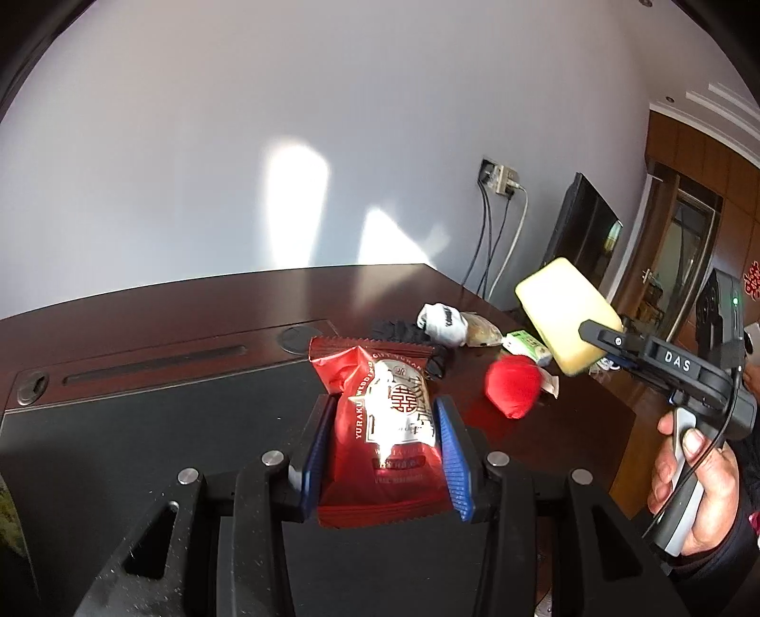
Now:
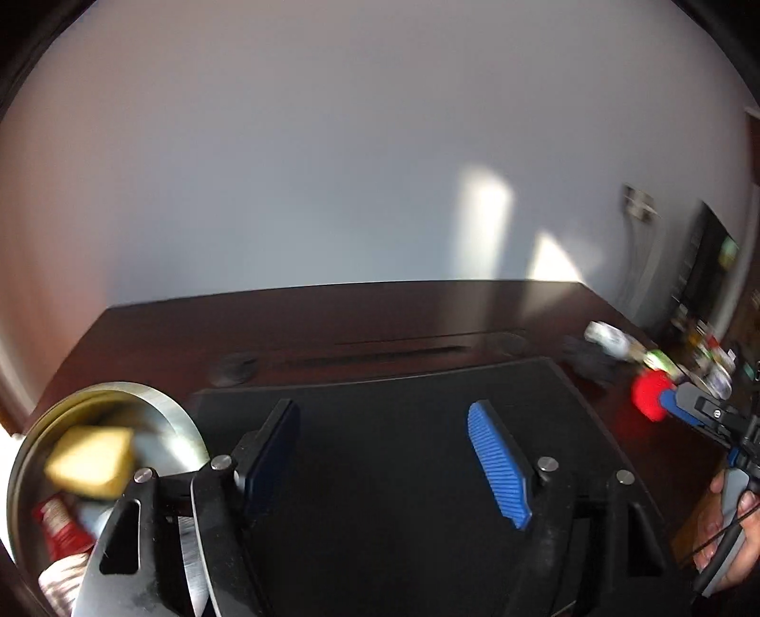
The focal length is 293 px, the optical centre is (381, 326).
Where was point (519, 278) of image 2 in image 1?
[350, 263]
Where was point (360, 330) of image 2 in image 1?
[143, 335]
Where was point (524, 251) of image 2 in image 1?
[354, 233]
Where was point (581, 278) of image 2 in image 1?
[426, 259]
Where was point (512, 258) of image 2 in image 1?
[335, 243]
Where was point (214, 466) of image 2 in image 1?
on the gripper
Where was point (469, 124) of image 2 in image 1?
[282, 97]
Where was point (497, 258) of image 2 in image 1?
[316, 242]
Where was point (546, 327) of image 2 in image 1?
[365, 315]
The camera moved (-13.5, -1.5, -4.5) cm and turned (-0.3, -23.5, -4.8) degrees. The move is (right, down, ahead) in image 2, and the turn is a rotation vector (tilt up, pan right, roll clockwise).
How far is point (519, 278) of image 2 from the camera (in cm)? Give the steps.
Same point in image 1: (350, 263)
Lens distortion: too large to triangulate
Estimated depth: about 61.7 cm
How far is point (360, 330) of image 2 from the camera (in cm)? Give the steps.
Same point in image 1: (143, 335)
Lens distortion: too large to triangulate
Estimated depth: about 42.4 cm
